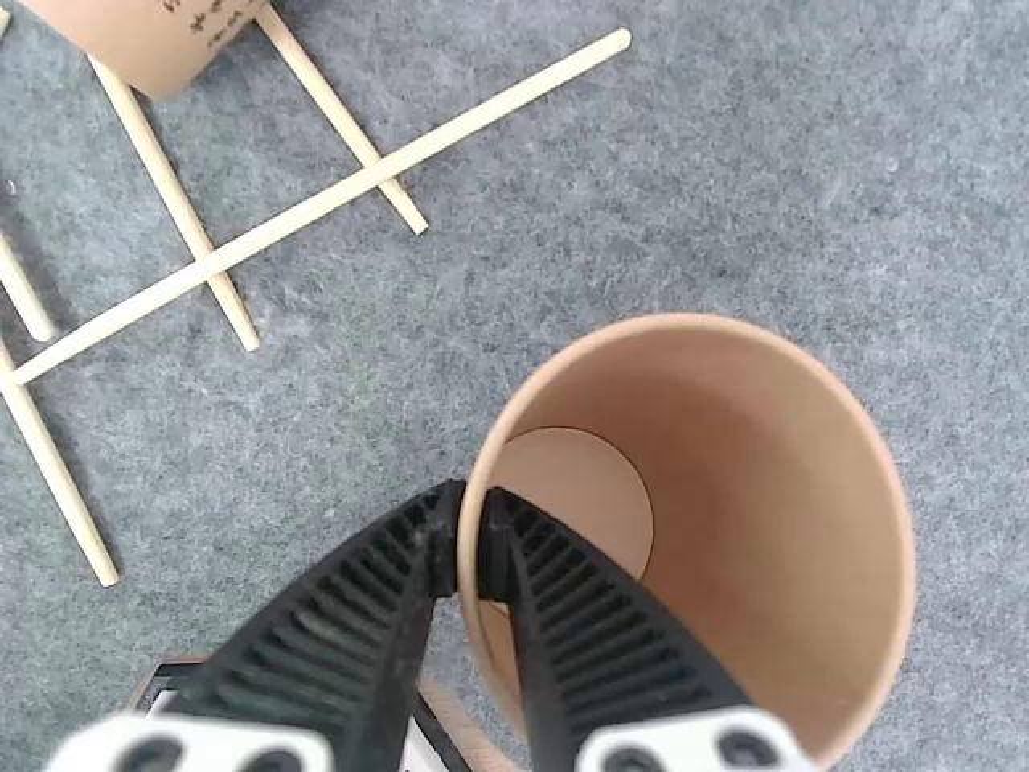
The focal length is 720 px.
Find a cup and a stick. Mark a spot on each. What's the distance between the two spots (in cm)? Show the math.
Cup: pixel (766, 579), depth ~ 16.3 cm
Stick: pixel (598, 52), depth ~ 20.9 cm
Offset across the image ~ 14.3 cm
Depth offset = 20.9 - 16.3 = 4.6 cm
Distance = sqrt(offset across the image**2 + depth offset**2) = sqrt(14.3**2 + 4.6**2) = 15.0 cm
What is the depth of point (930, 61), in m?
0.229
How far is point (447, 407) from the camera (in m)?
0.217
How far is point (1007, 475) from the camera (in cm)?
25.1
